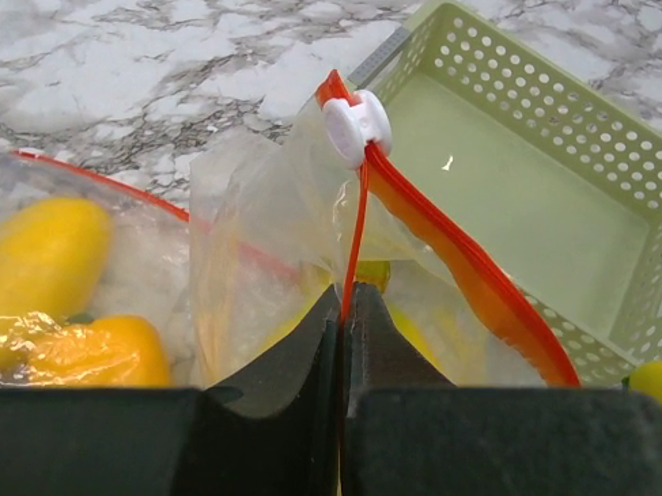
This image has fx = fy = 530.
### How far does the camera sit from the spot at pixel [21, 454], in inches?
1.3 in

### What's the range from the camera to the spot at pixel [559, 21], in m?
0.589 m

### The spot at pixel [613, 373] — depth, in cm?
34.0 cm

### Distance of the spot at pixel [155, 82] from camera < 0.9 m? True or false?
true

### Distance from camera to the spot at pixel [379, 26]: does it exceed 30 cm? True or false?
true

